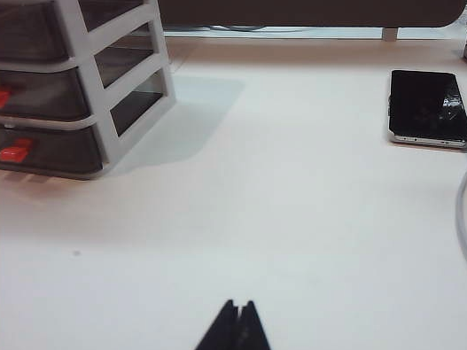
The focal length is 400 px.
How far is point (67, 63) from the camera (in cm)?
30.4
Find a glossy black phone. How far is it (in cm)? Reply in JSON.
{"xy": [429, 107], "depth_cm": 43.0}
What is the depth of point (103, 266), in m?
0.279
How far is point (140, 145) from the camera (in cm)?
40.4
